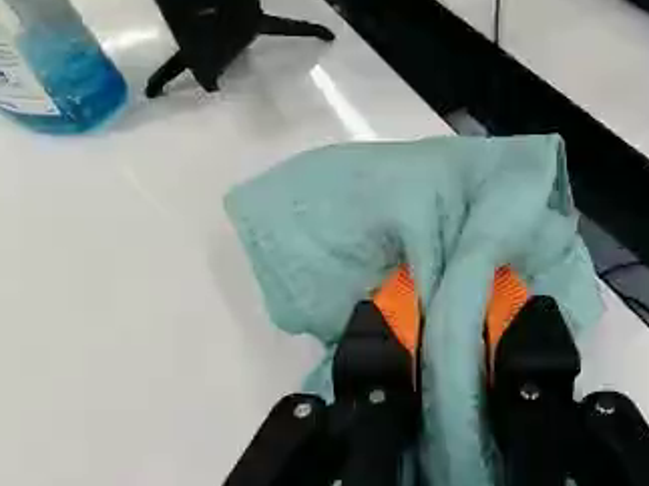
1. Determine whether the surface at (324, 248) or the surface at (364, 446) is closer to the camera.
surface at (364, 446)
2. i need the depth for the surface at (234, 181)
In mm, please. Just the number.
345
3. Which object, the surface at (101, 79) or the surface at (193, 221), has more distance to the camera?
surface at (101, 79)
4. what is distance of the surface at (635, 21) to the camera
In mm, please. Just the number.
359
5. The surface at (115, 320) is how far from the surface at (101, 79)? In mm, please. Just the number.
184
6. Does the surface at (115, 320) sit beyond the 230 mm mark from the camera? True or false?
True.
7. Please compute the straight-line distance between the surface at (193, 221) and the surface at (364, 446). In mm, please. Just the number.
238
